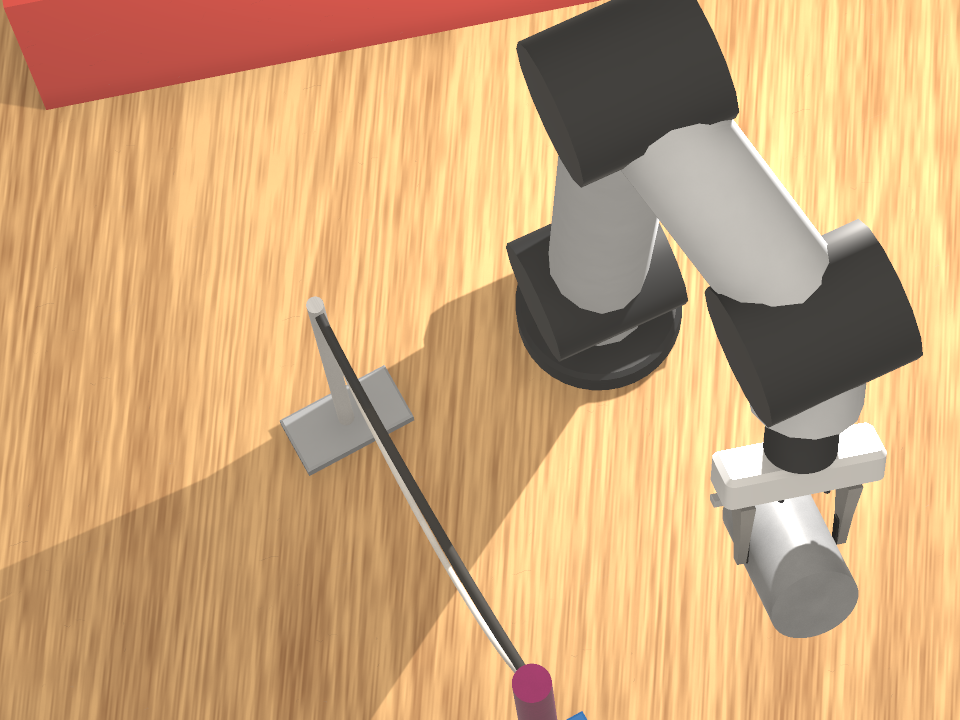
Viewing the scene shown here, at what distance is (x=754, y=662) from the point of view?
3.17 meters

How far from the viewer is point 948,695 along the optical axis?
3157 mm

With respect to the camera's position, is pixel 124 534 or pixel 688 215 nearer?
pixel 688 215

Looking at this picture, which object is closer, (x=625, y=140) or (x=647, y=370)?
(x=625, y=140)

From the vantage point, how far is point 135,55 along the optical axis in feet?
10.75

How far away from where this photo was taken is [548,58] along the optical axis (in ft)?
8.38

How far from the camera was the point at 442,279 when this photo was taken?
3.29 metres

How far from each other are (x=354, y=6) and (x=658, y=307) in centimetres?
36.7

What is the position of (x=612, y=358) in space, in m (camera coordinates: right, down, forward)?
(0.107, -0.001, 3.220)

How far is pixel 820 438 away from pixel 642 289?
44.9cm

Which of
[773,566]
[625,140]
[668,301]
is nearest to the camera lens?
[625,140]

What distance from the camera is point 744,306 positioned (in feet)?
8.62

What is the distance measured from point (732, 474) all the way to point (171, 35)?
754mm

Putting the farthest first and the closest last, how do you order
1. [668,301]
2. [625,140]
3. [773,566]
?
[668,301]
[773,566]
[625,140]

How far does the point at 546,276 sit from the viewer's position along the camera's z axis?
3.12 metres

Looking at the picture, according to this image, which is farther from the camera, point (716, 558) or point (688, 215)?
point (716, 558)

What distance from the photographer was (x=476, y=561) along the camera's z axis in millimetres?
3210

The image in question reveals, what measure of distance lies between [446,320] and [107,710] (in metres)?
0.42

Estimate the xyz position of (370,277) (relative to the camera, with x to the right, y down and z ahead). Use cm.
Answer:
(-9.1, -6.8, 328.9)

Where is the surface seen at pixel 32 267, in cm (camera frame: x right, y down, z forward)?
(-37.2, -7.7, 330.7)

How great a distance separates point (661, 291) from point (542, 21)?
12.82 inches

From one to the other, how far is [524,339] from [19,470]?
16.80 inches

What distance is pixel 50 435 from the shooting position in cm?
326.1
